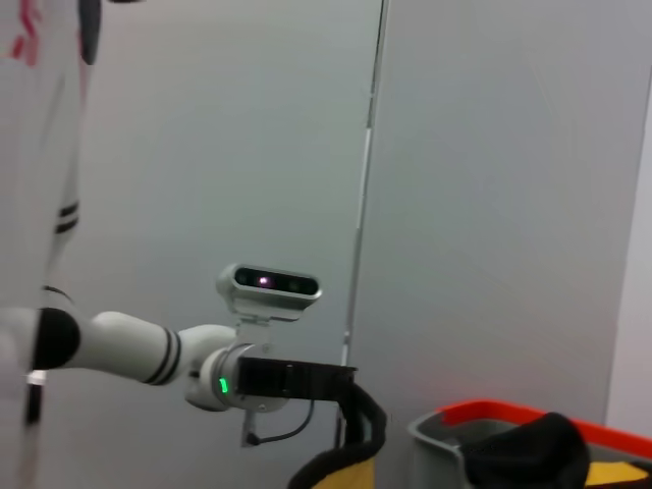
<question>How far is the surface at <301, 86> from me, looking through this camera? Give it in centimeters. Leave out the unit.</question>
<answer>80.4</answer>
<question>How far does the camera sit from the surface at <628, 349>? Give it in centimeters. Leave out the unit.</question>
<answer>89.3</answer>
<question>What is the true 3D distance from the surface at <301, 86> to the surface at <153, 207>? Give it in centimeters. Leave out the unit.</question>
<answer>24.8</answer>
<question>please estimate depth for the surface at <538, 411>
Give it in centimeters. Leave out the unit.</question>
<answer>81.0</answer>
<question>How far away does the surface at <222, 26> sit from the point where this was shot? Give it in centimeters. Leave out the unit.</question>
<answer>79.5</answer>
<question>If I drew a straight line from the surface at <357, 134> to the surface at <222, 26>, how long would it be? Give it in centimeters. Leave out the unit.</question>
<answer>21.9</answer>
